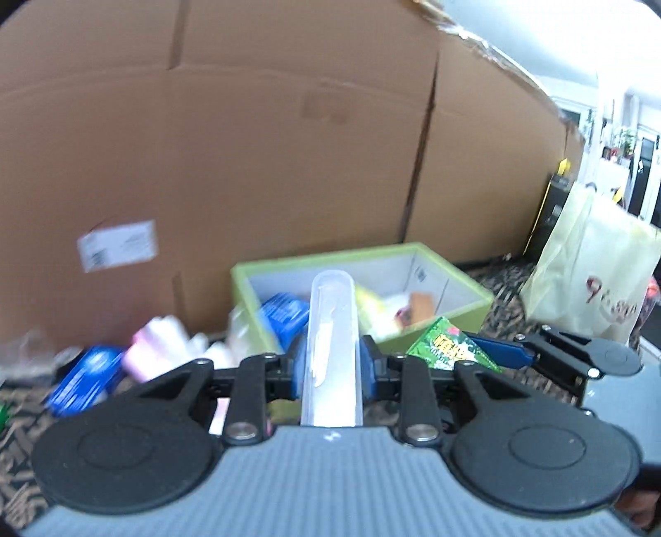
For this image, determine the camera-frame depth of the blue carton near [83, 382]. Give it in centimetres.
Close to 24.1 cm.
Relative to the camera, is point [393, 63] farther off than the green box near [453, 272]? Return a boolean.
false
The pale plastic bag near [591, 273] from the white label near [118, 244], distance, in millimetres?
Somewhere around 667 mm.
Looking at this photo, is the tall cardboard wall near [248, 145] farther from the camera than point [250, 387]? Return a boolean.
true
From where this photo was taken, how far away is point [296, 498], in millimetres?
I'd estimate 43 mm.
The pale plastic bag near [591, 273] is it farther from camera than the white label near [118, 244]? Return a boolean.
true
